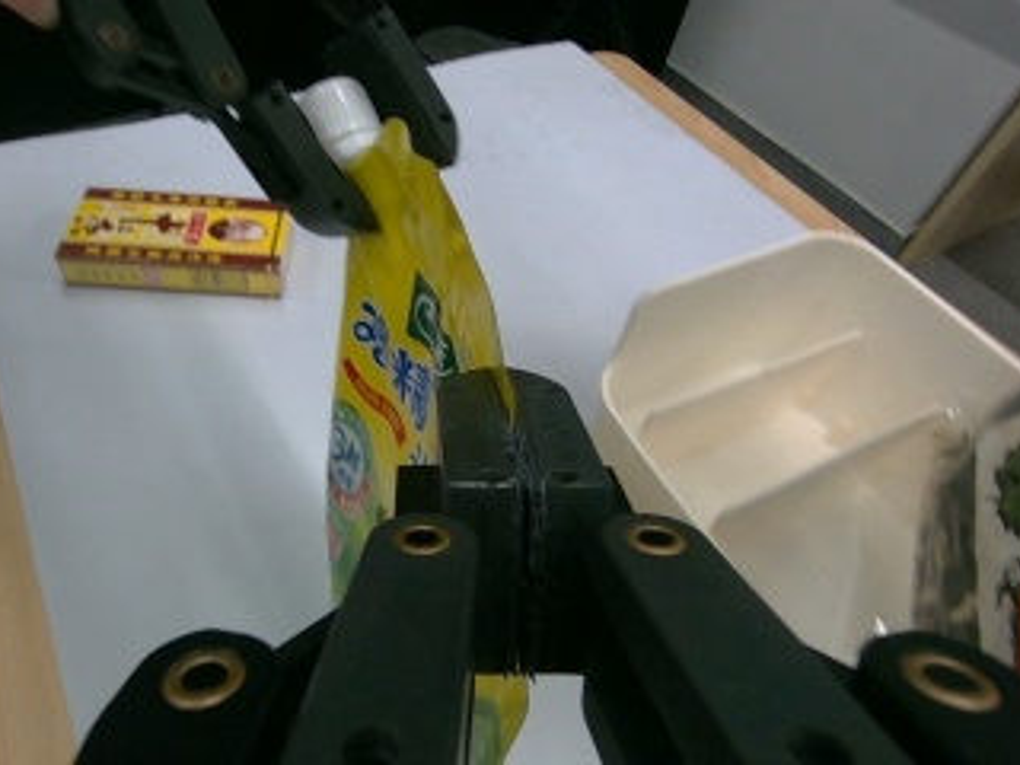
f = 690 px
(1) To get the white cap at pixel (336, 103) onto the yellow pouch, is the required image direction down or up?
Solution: Down.
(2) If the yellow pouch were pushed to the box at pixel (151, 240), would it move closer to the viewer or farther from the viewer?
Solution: Farther.
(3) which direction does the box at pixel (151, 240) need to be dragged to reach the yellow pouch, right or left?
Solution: Right.
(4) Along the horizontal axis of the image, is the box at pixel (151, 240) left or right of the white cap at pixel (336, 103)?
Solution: Left.
